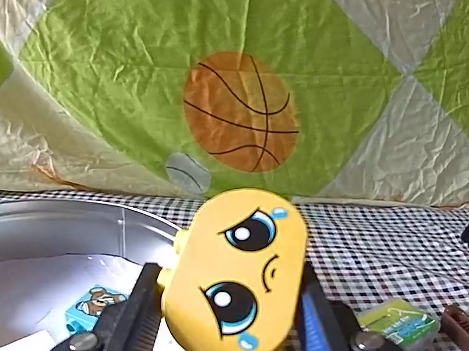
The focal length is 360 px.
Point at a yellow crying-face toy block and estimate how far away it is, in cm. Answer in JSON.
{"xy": [232, 290], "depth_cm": 10.1}
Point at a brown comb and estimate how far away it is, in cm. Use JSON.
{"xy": [466, 333], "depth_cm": 22.5}
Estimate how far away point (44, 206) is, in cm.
30.1
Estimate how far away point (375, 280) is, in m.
0.336
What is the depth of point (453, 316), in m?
0.255
